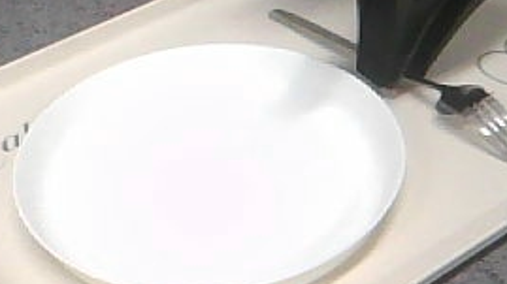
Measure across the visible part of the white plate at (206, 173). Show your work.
True size ≈ 18.1 cm
Edge pixels: (13, 187), (405, 164)
Apparent size = √((405 - 13)² + (187 - 164)²) = 393 px
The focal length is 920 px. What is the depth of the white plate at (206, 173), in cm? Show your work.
Distance = focal length · true size / apparent size = 920 · 18.1 / 393 = 42.4 cm
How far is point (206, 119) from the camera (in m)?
0.481
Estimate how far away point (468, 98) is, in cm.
46.5
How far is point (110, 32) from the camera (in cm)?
55.7
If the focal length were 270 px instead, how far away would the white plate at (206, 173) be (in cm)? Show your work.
Distance = focal length · true size / apparent size = 270 · 18.1 / 393 = 12.4 cm
